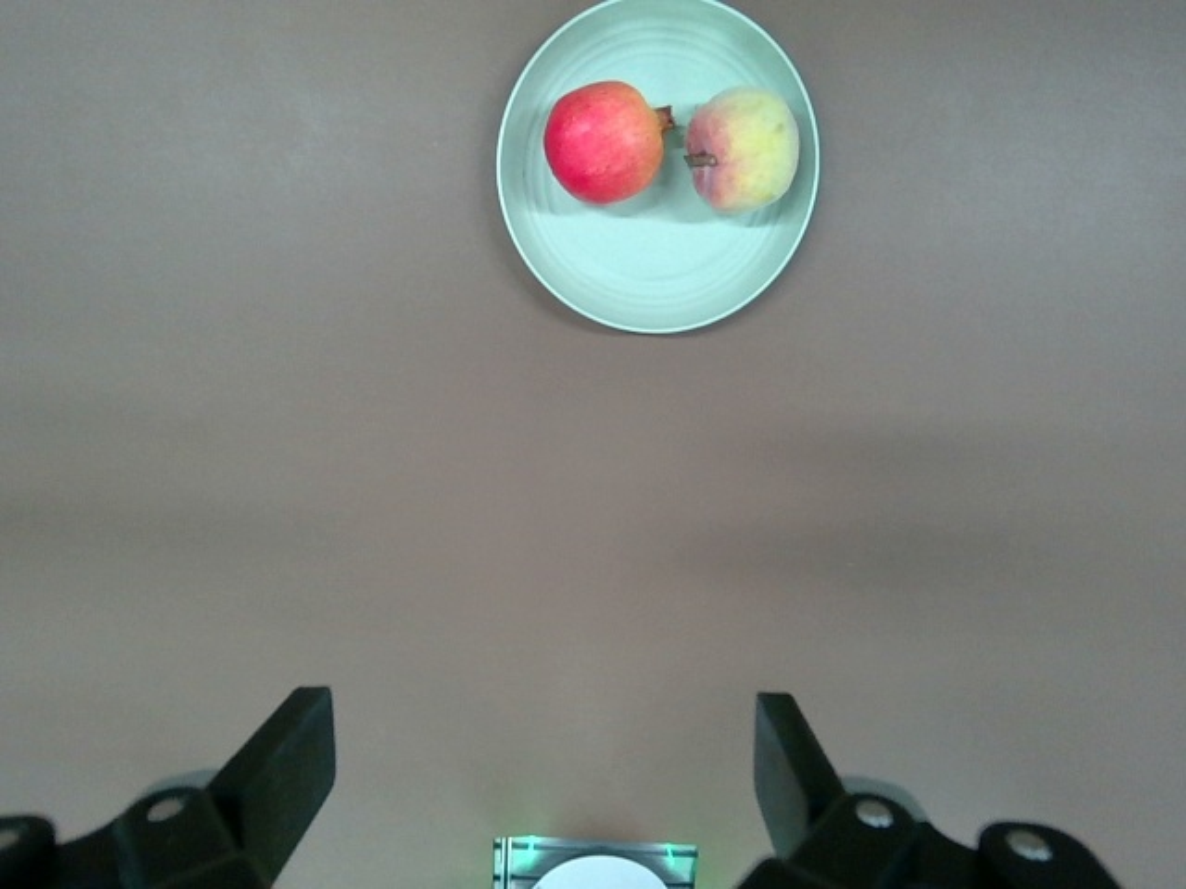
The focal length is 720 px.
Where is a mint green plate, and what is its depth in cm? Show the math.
Location: (649, 263)
Edge pixels: (497, 166), (818, 166)
Span in pixels = 818 − 497 = 321 px
Physical span ≈ 22.4 cm
Depth = focal length × physical span / span in pixels = 720 × 22.4 / 321 = 50.2 cm
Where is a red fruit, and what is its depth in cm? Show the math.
Location: (603, 134)
Edge pixels: (576, 196), (631, 87)
Span in pixels = √((631 − 576)² + (196 − 87)²) = 122 px
Physical span ≈ 7.5 cm
Depth = focal length × physical span / span in pixels = 720 × 7.5 / 122 = 44.3 cm
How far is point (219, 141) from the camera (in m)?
0.52
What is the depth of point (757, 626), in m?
0.62
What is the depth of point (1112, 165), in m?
0.52
